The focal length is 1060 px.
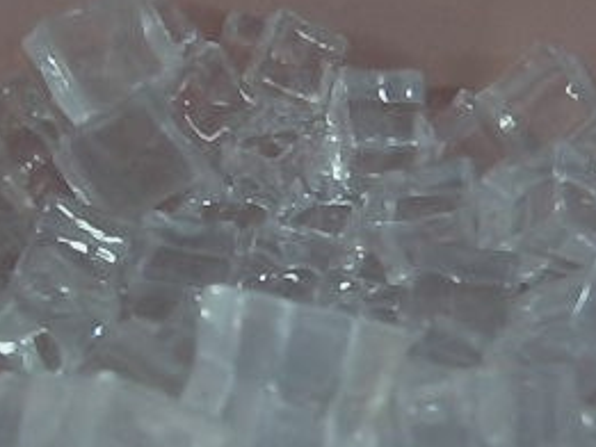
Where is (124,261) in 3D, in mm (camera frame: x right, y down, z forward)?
(-31, 7, 191)

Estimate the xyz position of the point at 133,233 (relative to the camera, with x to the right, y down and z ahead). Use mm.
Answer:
(-30, 2, 196)

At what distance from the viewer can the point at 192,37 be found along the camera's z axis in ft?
0.759

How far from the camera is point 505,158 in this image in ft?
0.704

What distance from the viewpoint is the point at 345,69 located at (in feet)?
0.736

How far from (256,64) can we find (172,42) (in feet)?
0.060

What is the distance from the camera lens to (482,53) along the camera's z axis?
9.70 inches

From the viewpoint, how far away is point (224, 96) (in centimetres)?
21.8

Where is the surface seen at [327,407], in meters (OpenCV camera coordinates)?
(0.004, 0.023, 0.131)

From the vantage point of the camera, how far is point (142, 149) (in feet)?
0.664

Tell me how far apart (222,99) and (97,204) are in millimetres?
36

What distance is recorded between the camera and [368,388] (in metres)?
0.134

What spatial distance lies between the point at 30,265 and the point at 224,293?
2.48 inches

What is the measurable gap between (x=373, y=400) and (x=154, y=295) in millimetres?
65

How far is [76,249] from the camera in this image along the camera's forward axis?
0.190m

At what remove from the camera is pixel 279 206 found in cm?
20.8
